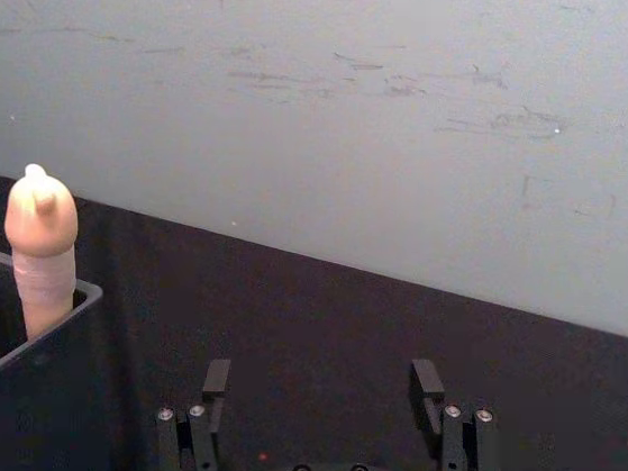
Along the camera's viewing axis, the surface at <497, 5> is 0.305 m out.
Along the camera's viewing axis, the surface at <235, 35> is 0.374 m out.
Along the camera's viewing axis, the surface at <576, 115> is 0.317 m out.
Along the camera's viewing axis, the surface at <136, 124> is 0.442 m out.
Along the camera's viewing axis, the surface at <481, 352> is 0.326 m out.
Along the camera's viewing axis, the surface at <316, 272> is 0.397 m out.
